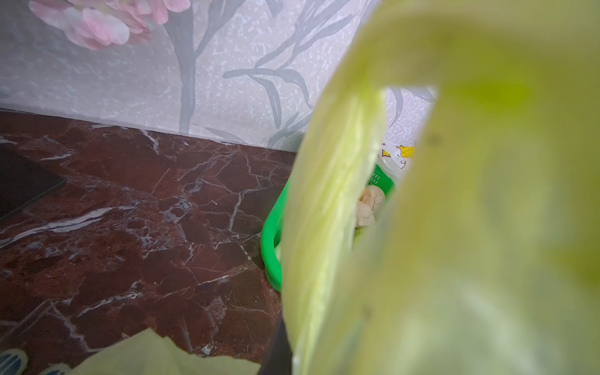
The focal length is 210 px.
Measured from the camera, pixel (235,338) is 27.2 cm away.
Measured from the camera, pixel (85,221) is 27.6 cm away.
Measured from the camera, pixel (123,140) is 37.0 cm away.
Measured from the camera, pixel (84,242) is 26.3 cm away.
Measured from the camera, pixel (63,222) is 26.5 cm away.
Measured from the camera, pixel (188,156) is 41.1 cm away.
